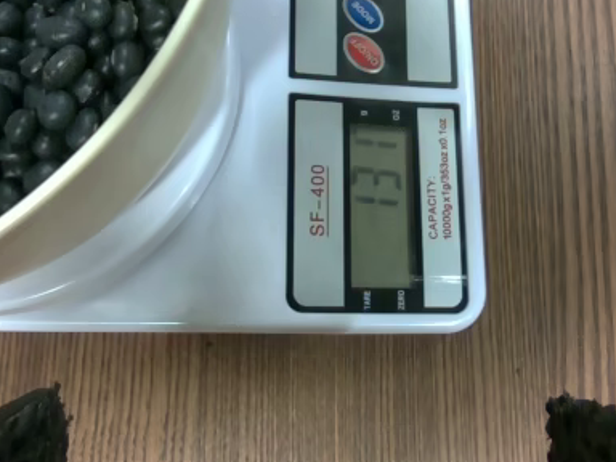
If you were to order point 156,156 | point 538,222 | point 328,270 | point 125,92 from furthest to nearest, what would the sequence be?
point 538,222 > point 328,270 > point 125,92 > point 156,156

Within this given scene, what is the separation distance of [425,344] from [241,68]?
0.352 feet

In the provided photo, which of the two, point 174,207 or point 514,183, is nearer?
point 174,207

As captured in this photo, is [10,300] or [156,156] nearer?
[156,156]

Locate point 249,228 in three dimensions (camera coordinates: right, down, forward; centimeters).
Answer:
(-1.7, -0.1, 15.5)

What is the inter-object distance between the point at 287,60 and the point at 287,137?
2.6 cm

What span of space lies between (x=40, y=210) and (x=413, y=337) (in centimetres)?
12.7

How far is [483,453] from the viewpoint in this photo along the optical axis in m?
0.165

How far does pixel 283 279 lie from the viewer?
0.502ft

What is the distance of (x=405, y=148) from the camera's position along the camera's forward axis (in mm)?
165

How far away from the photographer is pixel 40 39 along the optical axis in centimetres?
12.8

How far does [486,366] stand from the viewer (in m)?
0.170

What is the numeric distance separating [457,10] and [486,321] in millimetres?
106

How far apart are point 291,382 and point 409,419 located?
0.132 feet

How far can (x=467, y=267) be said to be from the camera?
0.523ft

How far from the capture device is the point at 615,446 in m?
0.078

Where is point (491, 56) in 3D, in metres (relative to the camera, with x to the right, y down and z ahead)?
(0.068, -0.064, 0.190)

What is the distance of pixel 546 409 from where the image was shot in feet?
0.549

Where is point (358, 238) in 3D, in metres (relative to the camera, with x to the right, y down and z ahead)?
(0.015, 0.002, 0.158)

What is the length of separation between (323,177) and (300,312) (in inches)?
1.63

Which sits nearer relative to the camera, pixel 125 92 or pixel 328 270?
pixel 125 92

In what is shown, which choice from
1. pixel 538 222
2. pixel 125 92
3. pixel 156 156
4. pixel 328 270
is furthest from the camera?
pixel 538 222

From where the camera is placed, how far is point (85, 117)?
130 mm
